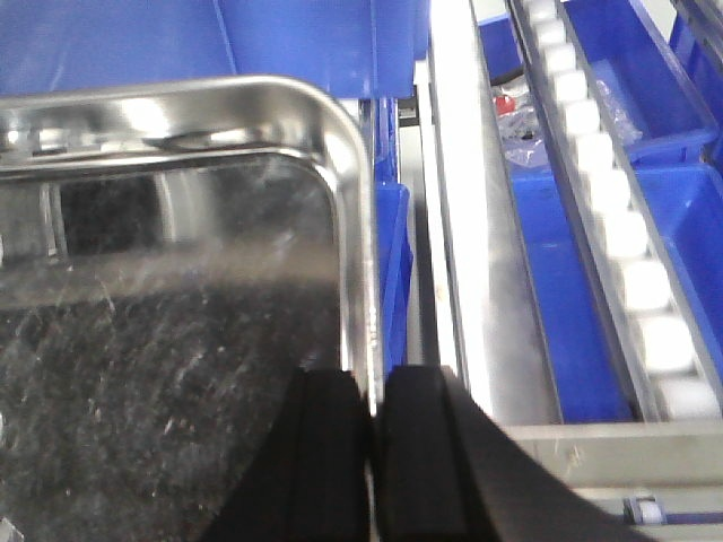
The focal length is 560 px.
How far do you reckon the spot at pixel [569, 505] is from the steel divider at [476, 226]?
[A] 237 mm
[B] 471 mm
A
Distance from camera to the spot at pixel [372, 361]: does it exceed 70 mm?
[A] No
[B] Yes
B
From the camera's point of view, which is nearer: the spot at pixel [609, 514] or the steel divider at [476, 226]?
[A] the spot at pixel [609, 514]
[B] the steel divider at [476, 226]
A
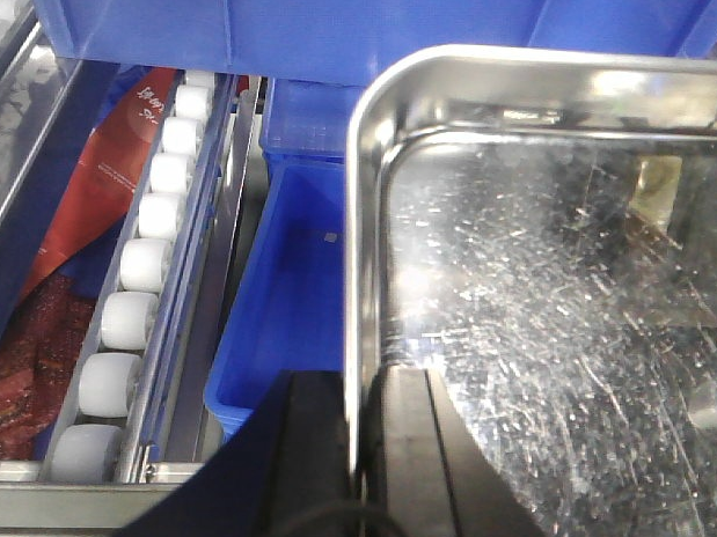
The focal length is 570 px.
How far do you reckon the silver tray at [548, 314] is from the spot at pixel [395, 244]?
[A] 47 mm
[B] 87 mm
A
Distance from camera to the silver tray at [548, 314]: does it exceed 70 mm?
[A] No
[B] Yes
B
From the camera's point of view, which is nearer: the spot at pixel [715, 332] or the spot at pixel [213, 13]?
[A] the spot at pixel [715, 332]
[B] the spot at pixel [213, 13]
A
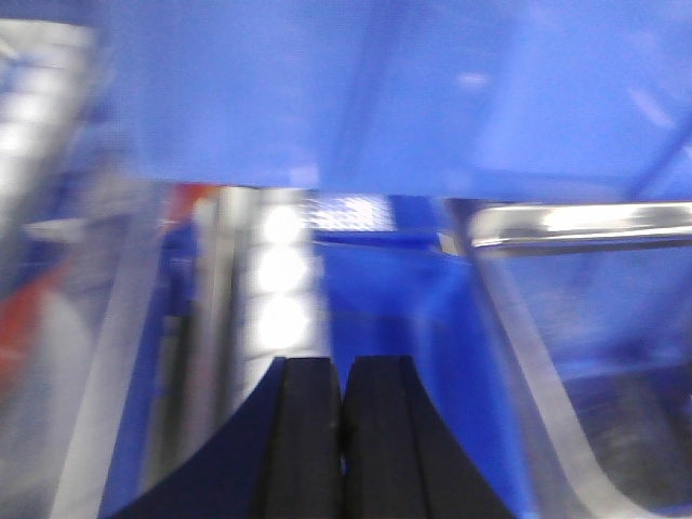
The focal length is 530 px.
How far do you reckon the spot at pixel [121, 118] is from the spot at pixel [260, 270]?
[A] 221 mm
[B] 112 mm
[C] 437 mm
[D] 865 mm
B
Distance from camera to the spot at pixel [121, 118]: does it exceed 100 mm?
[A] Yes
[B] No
A
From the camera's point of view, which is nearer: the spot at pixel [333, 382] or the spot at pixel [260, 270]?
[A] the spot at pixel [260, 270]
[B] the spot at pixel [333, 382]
B
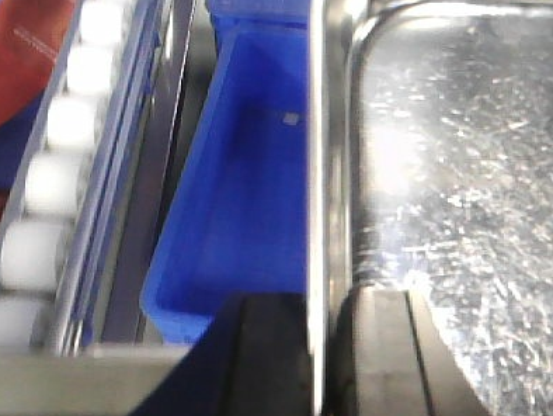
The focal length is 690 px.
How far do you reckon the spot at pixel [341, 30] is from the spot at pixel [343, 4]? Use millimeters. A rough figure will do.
7 mm
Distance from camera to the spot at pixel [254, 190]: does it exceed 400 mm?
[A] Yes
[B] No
A
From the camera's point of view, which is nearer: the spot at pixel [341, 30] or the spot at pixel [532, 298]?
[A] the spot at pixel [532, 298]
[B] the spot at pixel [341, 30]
A
